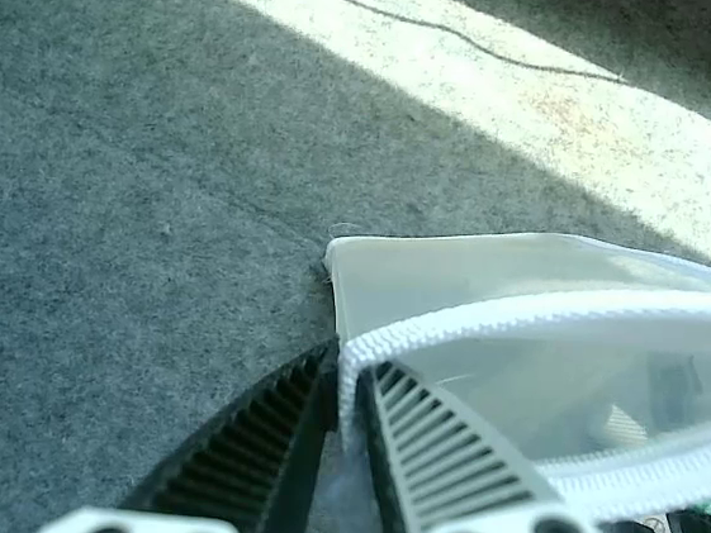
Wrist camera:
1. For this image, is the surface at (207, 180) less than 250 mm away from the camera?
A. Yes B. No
B
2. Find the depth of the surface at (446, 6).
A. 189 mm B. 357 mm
B
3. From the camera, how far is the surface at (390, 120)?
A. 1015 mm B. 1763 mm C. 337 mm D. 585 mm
C
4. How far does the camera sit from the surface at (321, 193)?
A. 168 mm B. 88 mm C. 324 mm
C
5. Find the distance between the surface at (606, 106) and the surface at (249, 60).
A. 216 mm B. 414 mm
A
